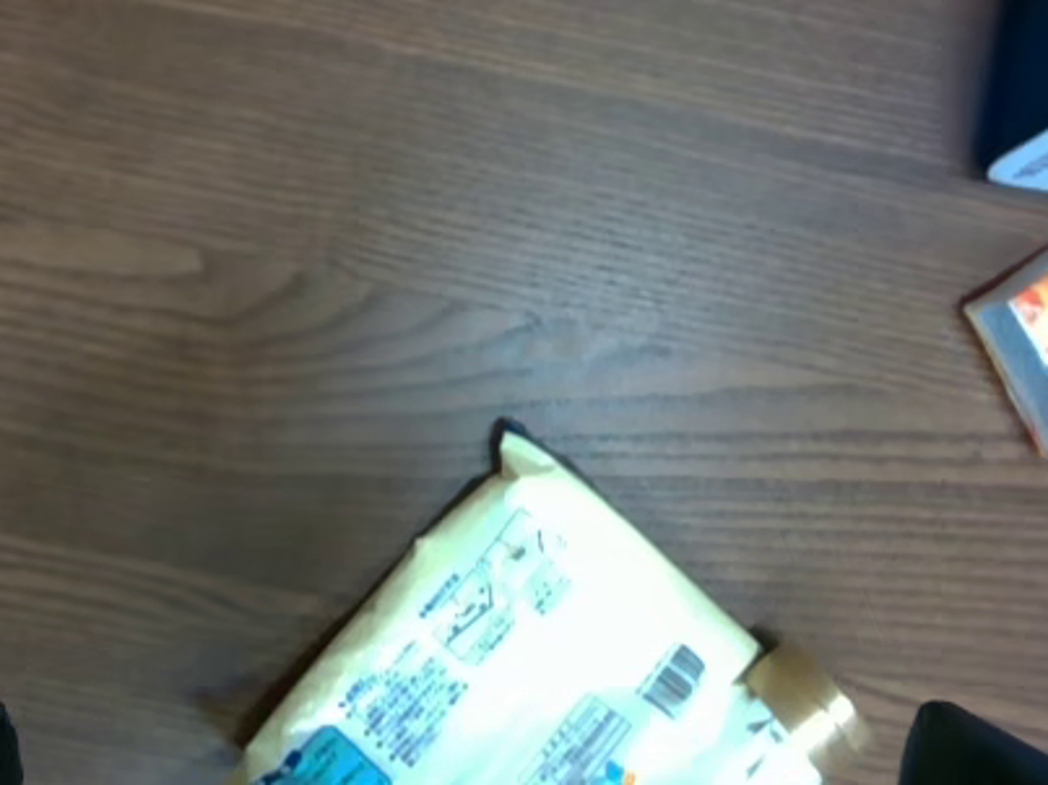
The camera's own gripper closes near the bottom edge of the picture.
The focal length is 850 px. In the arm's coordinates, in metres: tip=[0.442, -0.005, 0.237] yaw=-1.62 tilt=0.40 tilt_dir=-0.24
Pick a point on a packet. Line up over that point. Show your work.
Packet: pixel (542, 734)
Where the gripper would land: (392, 496)
Offset right in the picture: about 0.055 m
Offset up in the picture: about -0.083 m
Picture right, in the arm's axes = (cos(yaw), sin(yaw)) = (cos(-1.62), sin(-1.62)) = (-0.049, -0.999)
Picture up, in the arm's axes = (-sin(yaw), cos(yaw)) = (0.999, -0.049)
Move = offset right * picture right + offset up * picture up = 0.055 * (-0.049, -0.999) + (-0.083) * (0.999, -0.049) = (-0.086, -0.051) m
New position = tip + move = (0.442, -0.005) + (-0.086, -0.051) = (0.356, -0.056) m
Distance to move = sqrt((-0.086)^2 + (-0.051)^2) = 0.100 m
Already lined up (within 0.02 m)? 0.100 >= 0.02, so no
